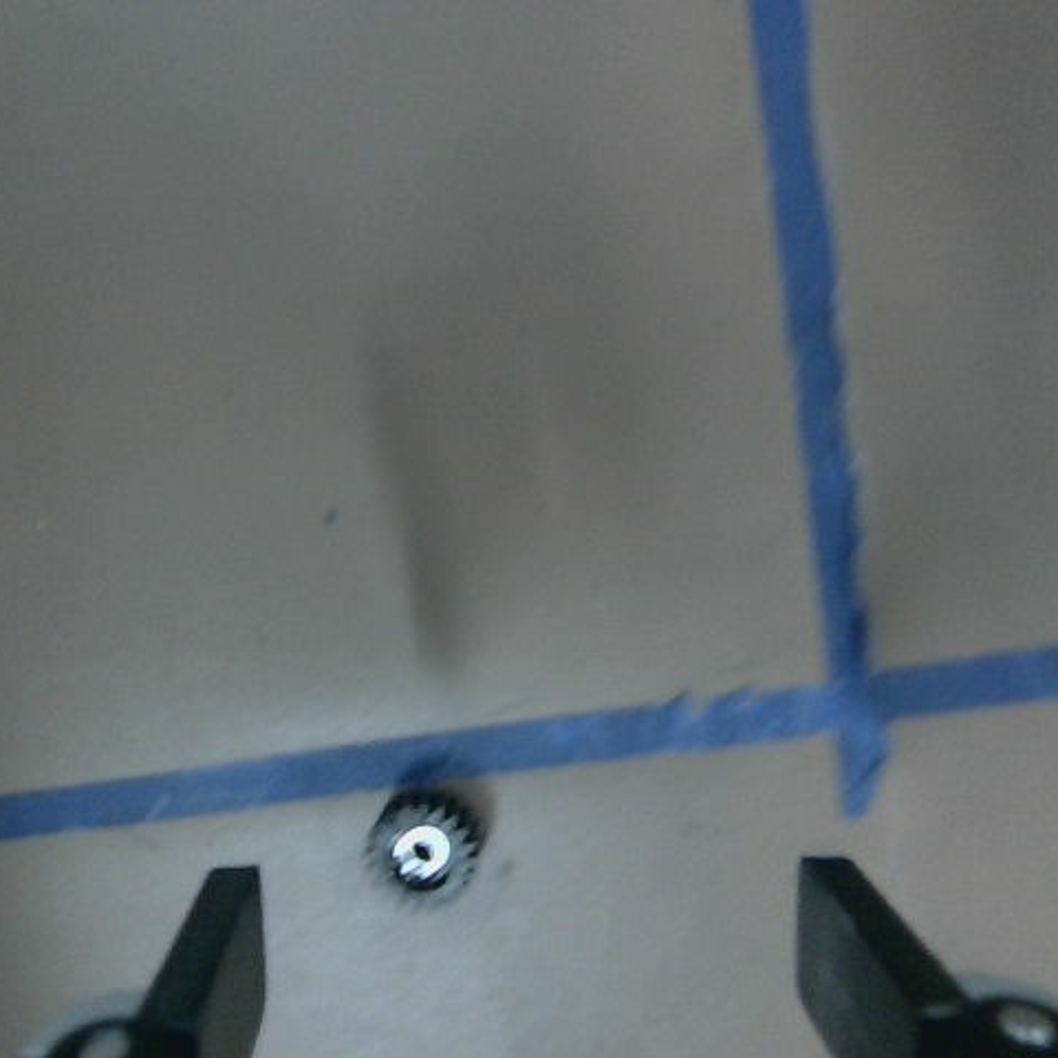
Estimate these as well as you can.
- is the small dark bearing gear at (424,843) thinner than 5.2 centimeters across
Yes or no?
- yes
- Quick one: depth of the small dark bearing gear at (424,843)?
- approx. 21 centimeters
